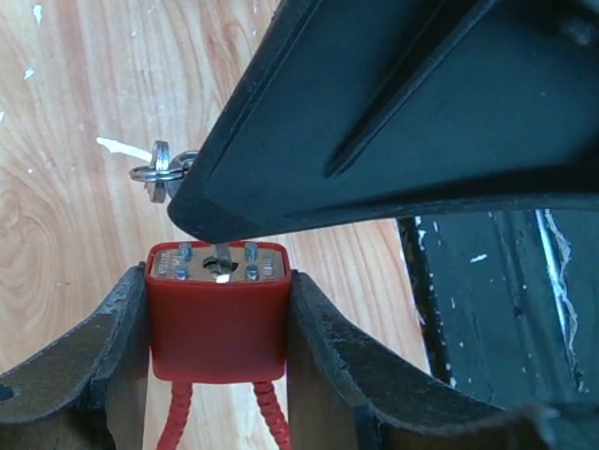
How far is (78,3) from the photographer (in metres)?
0.23

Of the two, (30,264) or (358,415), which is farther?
(30,264)

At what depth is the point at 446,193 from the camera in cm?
11.1

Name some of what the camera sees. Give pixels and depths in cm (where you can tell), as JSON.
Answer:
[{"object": "key ring", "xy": [159, 171]}, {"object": "red lock", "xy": [218, 330], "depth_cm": 13.2}]

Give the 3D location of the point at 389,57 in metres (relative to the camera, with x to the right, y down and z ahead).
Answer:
(0.015, -0.028, 0.099)

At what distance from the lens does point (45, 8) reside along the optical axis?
23.0cm

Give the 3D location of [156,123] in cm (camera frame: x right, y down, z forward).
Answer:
(-6.1, -4.3, 24.3)

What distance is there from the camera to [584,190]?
10.3 centimetres

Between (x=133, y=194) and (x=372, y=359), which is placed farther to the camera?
(x=133, y=194)

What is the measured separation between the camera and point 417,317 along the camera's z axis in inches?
10.96

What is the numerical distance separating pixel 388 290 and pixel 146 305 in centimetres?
17.0

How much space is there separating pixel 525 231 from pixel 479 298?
0.04 meters

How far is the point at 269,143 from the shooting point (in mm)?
110

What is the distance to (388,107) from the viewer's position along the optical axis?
9.9 cm

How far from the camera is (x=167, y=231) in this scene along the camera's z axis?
24.3 centimetres

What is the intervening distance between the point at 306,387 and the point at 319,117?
0.160ft

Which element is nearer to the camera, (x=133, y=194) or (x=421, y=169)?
(x=421, y=169)

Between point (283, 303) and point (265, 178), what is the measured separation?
0.03 meters
